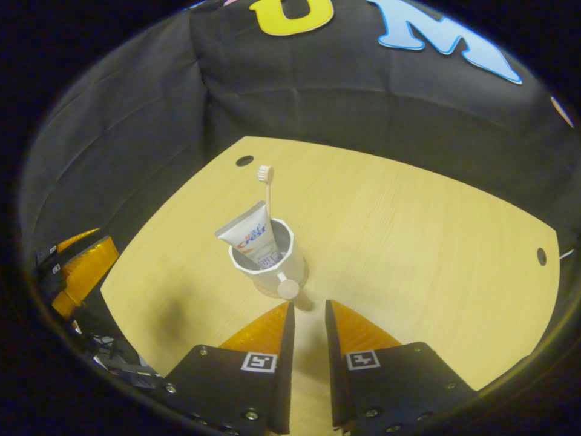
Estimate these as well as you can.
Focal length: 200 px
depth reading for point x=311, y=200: 360 mm
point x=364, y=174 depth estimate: 383 mm
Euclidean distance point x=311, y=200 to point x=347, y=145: 302 mm
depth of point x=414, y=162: 429 mm
